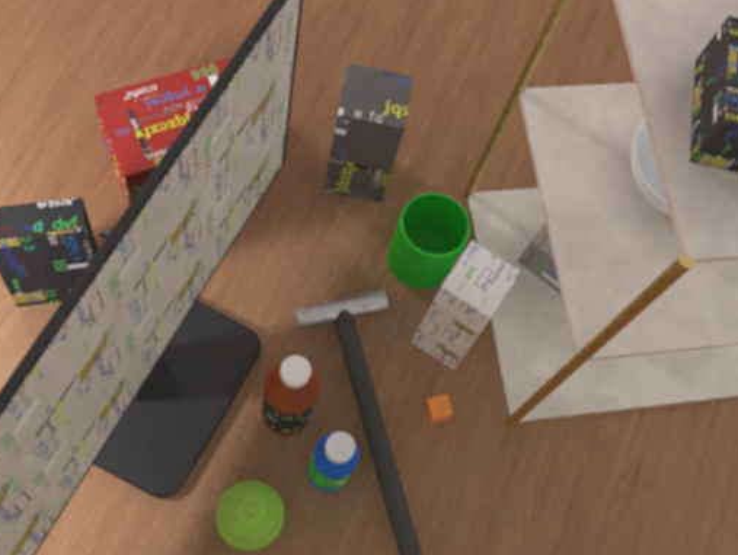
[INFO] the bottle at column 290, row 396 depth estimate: 104 centimetres.
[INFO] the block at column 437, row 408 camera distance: 117 centimetres.
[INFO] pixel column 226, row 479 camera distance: 113 centimetres.
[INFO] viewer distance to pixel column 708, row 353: 126 centimetres.
